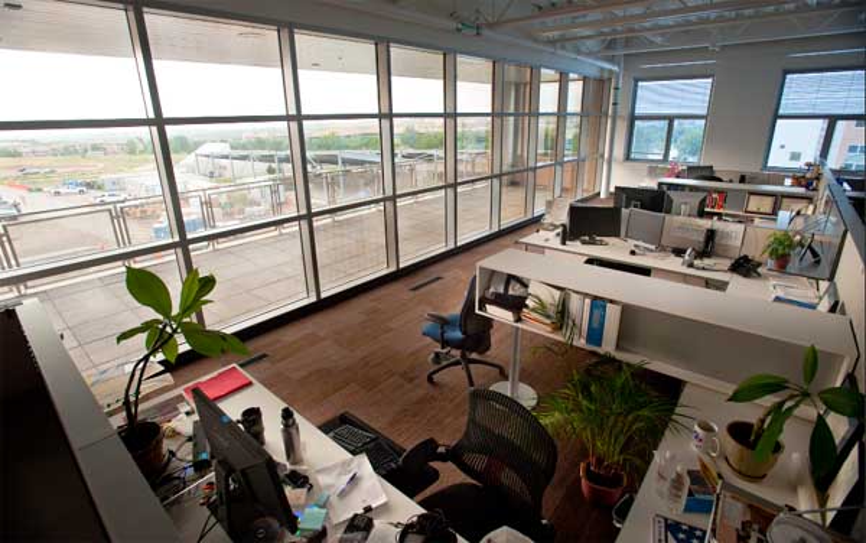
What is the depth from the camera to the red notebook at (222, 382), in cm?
221.1
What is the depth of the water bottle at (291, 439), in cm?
174.6
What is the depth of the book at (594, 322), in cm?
238.0
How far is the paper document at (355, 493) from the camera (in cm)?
164.6
